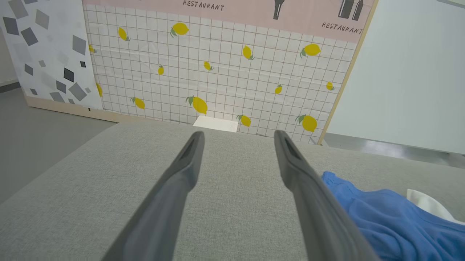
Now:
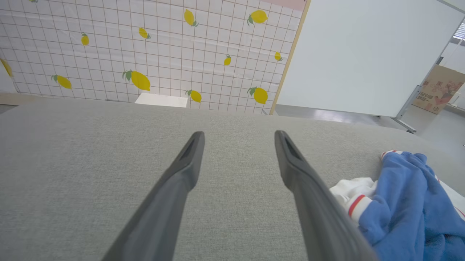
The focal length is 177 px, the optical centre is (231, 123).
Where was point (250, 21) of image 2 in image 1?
[303, 54]
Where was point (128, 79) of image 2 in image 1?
[190, 103]
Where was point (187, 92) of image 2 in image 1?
[238, 116]
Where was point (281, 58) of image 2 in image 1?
[333, 88]
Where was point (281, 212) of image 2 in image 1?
hidden
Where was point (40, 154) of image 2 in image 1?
[144, 165]
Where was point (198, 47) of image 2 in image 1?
[253, 77]
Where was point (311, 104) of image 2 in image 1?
[366, 135]
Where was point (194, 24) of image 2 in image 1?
[251, 57]
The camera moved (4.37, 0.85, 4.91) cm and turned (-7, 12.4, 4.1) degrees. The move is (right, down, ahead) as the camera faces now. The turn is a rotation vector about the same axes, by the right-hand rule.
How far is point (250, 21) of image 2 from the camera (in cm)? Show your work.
Match in image 1: (303, 54)
Lens distortion: small
Without the rotation = (303, 54) rotated by (7, -12.4, -4.1) degrees = (258, 29)
Parallax in x = 258 - 250 = 8 px, too small to triangulate
Depth: about 73.5 cm
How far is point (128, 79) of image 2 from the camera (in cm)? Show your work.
Match in image 1: (190, 103)
Lens distortion: small
Without the rotation = (190, 103) rotated by (7, -12.4, -4.1) degrees = (143, 83)
Parallax in x = 143 - 128 = 15 px
Pixels from centre = 143 - 231 = -88 px
Depth = (focal length * move right - pixels from centre * move ahead) / parallax = (177 * 4.37 - (-88) * 4.91) / 15 = (773.49 - (-432.08)) / 15 = 1205.57 / 15 = 80.4 cm
